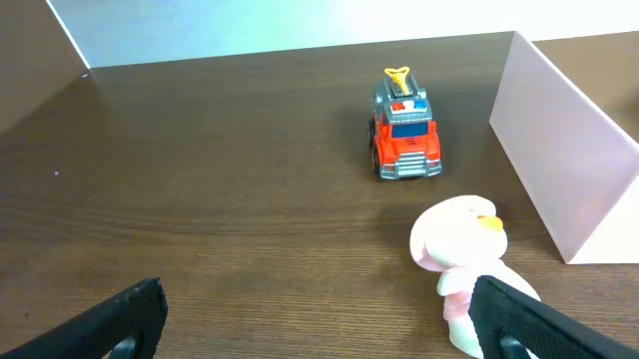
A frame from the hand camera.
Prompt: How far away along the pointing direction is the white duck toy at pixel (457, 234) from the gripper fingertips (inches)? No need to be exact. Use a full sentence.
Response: In the gripper's forward direction, the gap from the tips to the white duck toy at pixel (457, 234) measures 4 inches.

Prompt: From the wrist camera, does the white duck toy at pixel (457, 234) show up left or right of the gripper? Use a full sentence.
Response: In the photo, the white duck toy at pixel (457, 234) is found to the right of the gripper.

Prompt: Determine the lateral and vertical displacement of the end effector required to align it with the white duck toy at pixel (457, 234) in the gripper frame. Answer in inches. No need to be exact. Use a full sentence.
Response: The sideways and vertical offset from the gripper's axis to the white duck toy at pixel (457, 234) is 4 inches right and 2 inches down.

